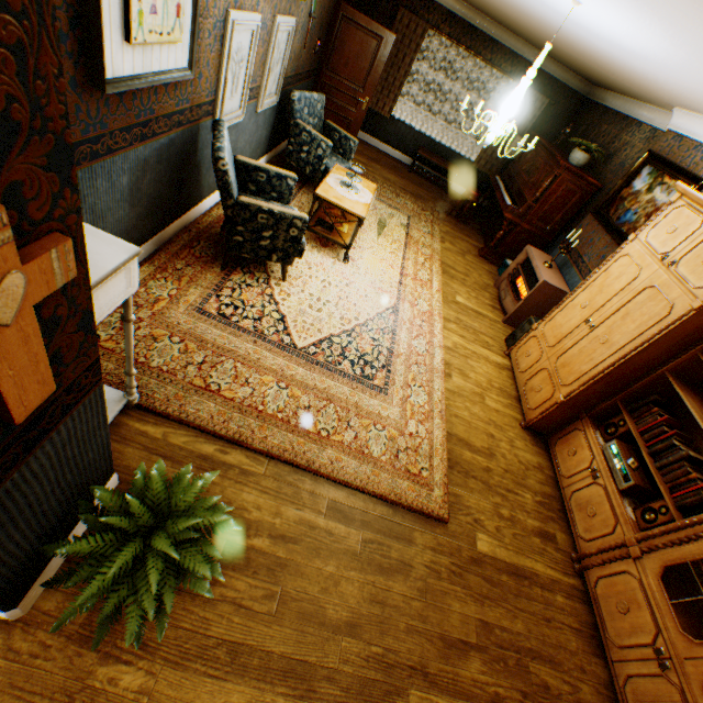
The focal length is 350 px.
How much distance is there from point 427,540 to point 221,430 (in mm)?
1828

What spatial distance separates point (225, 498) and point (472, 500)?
2.16m

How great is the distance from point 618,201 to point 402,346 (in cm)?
401

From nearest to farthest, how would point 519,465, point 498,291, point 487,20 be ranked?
point 519,465
point 498,291
point 487,20

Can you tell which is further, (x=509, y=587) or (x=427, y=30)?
(x=427, y=30)

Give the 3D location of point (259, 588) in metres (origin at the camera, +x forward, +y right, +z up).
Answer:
(2.14, -0.56, -1.44)

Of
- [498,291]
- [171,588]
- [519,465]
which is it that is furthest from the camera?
[498,291]

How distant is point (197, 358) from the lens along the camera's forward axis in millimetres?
2951

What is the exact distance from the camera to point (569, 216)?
21.3 ft

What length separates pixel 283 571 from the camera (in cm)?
225

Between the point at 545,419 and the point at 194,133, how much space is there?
15.6 ft

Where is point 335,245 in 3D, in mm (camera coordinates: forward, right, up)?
(5117, -232, 1543)

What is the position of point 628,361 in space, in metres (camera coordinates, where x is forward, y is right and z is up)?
(3.30, 2.60, -0.10)

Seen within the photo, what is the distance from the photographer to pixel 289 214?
3369 mm

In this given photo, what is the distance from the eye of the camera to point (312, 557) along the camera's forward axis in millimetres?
2367

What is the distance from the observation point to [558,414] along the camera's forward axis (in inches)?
154

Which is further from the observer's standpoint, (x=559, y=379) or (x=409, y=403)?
(x=559, y=379)

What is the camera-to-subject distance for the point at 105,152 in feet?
7.90

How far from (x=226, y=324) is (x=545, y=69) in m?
9.29

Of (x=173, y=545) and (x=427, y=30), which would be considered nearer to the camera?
(x=173, y=545)

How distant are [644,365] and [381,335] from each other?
2562 mm

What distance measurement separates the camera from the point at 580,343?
12.7 feet

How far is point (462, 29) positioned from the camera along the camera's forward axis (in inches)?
301
